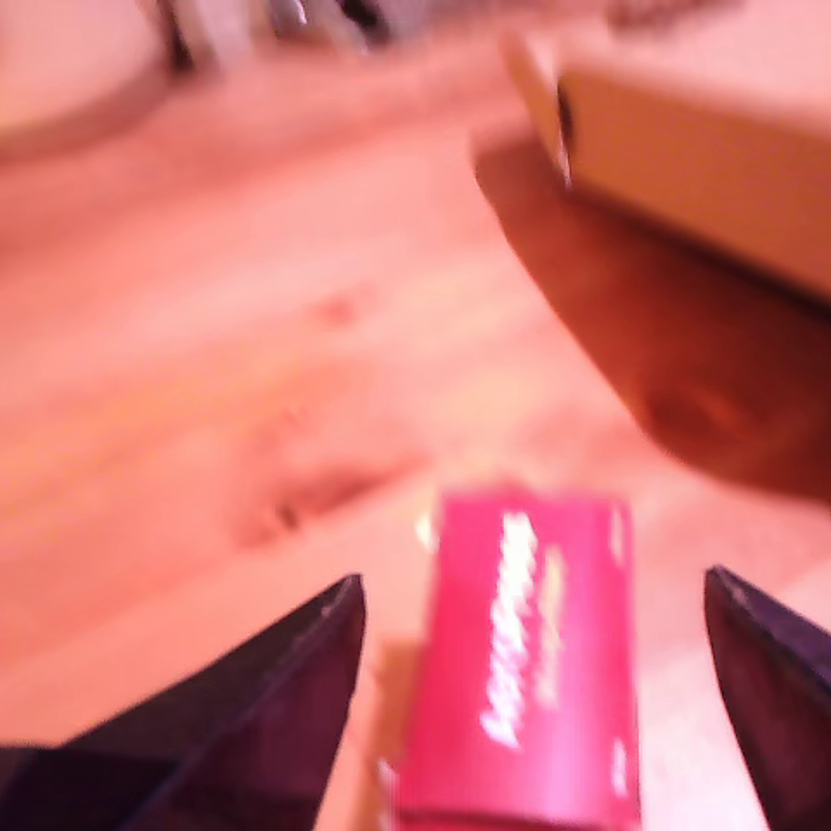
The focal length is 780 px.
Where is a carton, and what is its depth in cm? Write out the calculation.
Position in the image: (521, 665)
Endpoints: (421, 660), (629, 660)
Size in pixels = 629 - 421 = 208 px
Real size ≈ 3.7 cm
Depth = focal length * real size / size in pixels = 780 * 3.7 / 208 = 13.9 cm
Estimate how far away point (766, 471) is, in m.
0.246
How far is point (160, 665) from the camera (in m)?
0.208
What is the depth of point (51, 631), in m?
0.215
